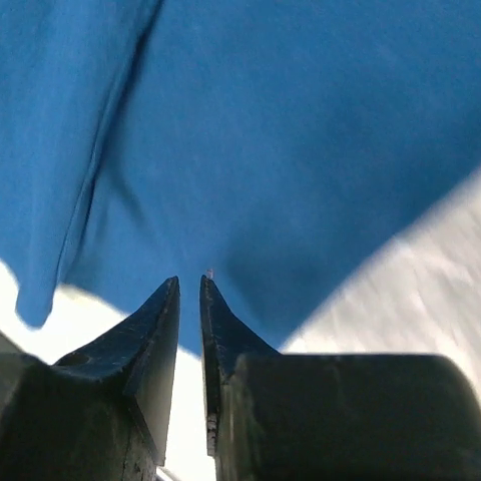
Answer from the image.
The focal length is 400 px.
[INFO] L/R of the navy cloth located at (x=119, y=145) w.r.t. gripper: Left
[INFO] tool tip to the navy cloth along axis: 49 millimetres
